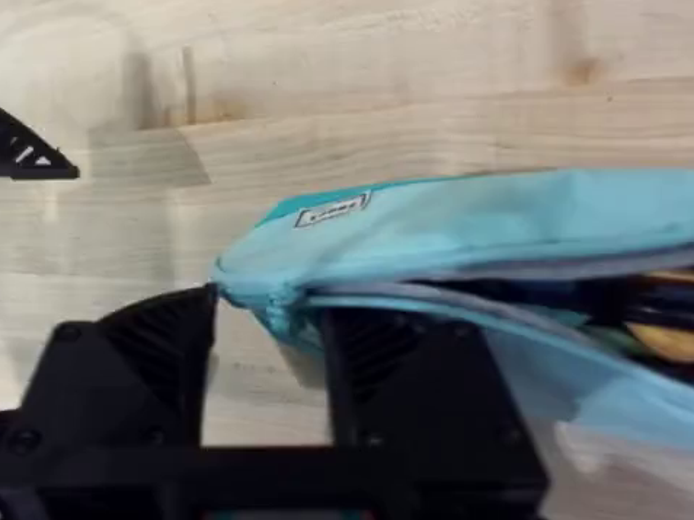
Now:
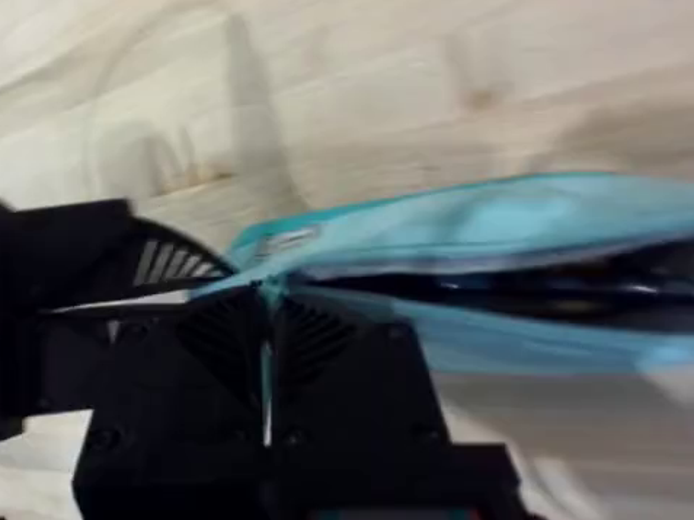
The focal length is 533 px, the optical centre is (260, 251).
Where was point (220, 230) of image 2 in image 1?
[223, 183]
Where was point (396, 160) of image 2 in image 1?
[460, 129]
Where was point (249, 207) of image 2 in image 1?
[259, 160]
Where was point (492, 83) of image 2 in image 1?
[601, 52]
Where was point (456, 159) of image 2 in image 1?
[537, 138]
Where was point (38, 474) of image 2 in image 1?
out of view
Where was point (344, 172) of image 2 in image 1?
[390, 134]
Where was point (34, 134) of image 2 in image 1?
out of view
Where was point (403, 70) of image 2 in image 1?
[489, 19]
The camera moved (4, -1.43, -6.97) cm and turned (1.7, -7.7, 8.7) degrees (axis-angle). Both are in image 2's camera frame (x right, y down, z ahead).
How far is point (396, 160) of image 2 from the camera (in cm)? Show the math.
Match in image 1: (460, 129)
Lens distortion: small
Without the rotation = (460, 129) rotated by (-1.7, 7.7, -8.7) degrees = (523, 103)
Parallax in x = 523 − 396 = 127 px
Pixels from centre = 523 − 260 = 263 px
Depth = (focal length × move right − pixels from centre × move ahead) ÷ parallax = (533 × 4 − 263 × (-6.97)) ÷ 127 = (2132 − (-1833.11)) ÷ 127 = 3965.11 ÷ 127 = 31.2 cm
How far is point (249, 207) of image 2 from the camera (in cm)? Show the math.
Match in image 1: (259, 160)
Lens distortion: small
Without the rotation = (259, 160) rotated by (-1.7, 7.7, -8.7) degrees = (318, 171)
Parallax in x = 318 − 249 = 69 px
Pixels from centre = 318 − 260 = 58 px
Depth = (focal length × move right − pixels from centre × move ahead) ÷ parallax = (533 × 4 − 58 × (-6.97)) ÷ 69 = (2132 − (-404.26)) ÷ 69 = 2536.26 ÷ 69 = 36.8 cm
